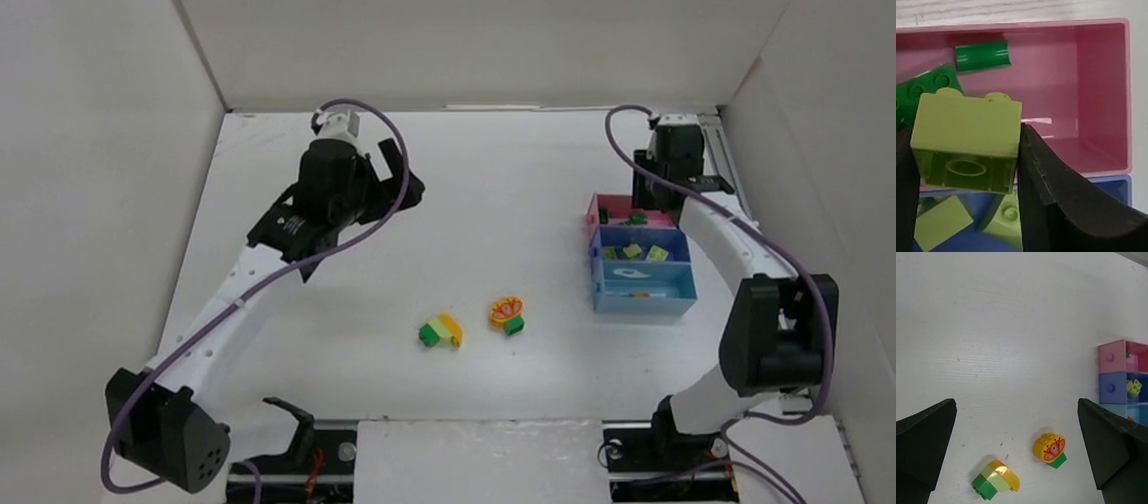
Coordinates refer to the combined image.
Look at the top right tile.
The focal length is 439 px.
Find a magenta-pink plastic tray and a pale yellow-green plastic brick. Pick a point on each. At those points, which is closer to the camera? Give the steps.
Magenta-pink plastic tray: at (1071, 87), depth ≈ 27.1 cm
Pale yellow-green plastic brick: at (967, 134), depth ≈ 12.9 cm
Comparison: 12.9 < 27.1
Closer: pale yellow-green plastic brick
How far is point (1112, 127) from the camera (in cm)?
22.3
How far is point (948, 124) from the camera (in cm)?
13.2
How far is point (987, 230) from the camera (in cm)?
25.5
